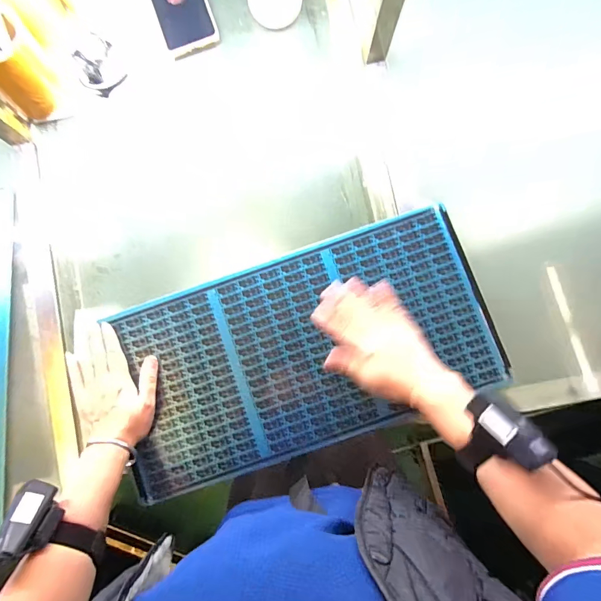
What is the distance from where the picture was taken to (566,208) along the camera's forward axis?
0.95m

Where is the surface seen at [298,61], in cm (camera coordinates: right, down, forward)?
(-0.5, -34.7, 53.6)

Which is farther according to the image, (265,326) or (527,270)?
(527,270)

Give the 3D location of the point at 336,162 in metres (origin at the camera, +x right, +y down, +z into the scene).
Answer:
(0.054, -0.212, 0.565)

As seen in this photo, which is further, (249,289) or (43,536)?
(249,289)

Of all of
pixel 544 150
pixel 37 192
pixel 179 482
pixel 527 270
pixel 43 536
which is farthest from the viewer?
pixel 527 270

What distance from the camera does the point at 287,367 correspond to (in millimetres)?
469

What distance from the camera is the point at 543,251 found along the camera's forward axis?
101.9cm

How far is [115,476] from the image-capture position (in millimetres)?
395

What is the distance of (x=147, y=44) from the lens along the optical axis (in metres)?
0.52

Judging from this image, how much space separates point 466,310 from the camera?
1.574 ft

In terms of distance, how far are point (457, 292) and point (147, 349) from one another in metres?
0.41

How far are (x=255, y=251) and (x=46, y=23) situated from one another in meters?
0.41

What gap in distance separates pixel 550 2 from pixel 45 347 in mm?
1603

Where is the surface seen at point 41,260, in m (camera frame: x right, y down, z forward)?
(-0.362, -0.056, 0.481)

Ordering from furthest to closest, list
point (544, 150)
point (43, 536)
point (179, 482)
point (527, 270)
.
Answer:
point (527, 270), point (544, 150), point (179, 482), point (43, 536)

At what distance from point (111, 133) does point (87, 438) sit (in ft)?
1.42

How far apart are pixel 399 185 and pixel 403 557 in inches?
42.17

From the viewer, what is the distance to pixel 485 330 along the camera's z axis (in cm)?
47.6

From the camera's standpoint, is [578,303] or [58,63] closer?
[58,63]

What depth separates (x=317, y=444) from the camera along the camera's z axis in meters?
0.46

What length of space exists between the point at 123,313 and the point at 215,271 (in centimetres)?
16.1

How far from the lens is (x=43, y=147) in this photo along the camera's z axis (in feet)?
1.65
